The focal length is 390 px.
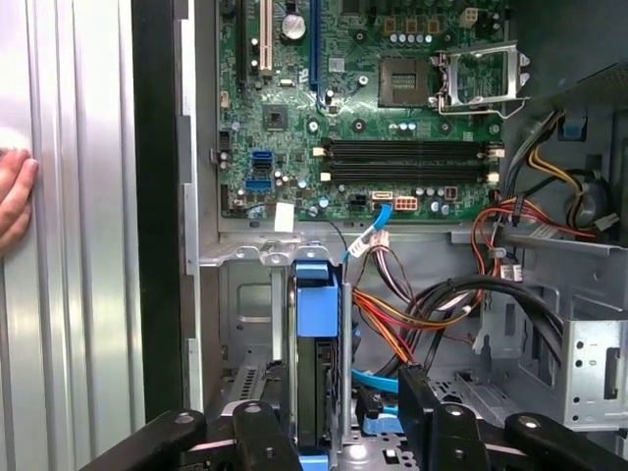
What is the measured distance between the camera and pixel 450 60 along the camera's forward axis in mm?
324

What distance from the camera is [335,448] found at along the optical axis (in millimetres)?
213

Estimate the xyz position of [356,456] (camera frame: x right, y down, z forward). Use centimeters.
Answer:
(2.6, 13.2, 23.5)

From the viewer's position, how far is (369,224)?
342 mm

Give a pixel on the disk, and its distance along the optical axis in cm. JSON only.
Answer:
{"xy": [316, 314], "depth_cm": 20.2}

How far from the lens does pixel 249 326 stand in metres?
0.356

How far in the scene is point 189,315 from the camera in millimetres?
188

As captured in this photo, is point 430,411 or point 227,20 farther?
point 227,20

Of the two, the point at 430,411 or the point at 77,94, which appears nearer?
the point at 430,411

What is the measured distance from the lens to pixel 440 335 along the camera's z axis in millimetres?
356

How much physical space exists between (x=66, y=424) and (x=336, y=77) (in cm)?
40.3

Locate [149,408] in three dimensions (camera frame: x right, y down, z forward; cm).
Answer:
(-7.9, 8.1, 18.5)

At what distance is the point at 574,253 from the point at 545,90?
0.423ft

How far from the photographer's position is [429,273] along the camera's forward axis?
1.161 ft

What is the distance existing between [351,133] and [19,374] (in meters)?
0.376

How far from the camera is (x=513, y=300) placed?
0.304 meters

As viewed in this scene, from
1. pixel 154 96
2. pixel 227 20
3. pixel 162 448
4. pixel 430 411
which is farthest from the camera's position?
pixel 227 20

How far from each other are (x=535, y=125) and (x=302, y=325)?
0.925 feet
